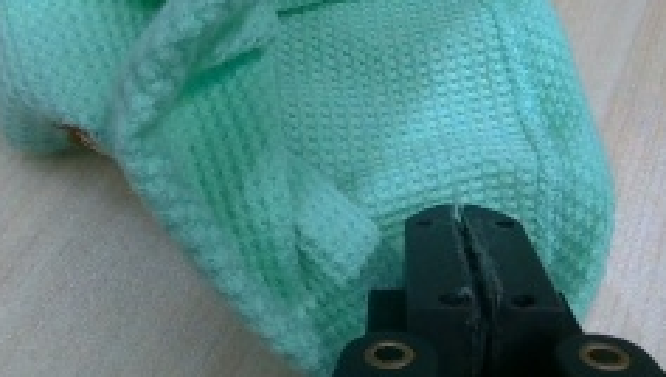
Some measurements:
> How far does the camera sit from the spot at pixel <588, 125>?
105 millimeters
> What depth would a depth sensor at the camera report for the spot at pixel <406, 316>?
78 millimeters
> depth from camera for the spot at pixel <150, 164>
86 millimeters
> farther from camera: the spot at pixel <555, 367> or the spot at pixel <338, 243>?
the spot at pixel <338, 243>
> What distance is the spot at pixel <495, 234> from the camera at?
88 millimeters
> Roughly how far is the spot at pixel <495, 234> from the spot at pixel <150, 164> in the actual scene?
50 millimeters
> How far is the spot at pixel <406, 316> to the spot at pixel <338, 243>?
19 millimeters
> Distance, the spot at pixel <588, 125> to the spot at pixel <555, 367>?
55 millimeters
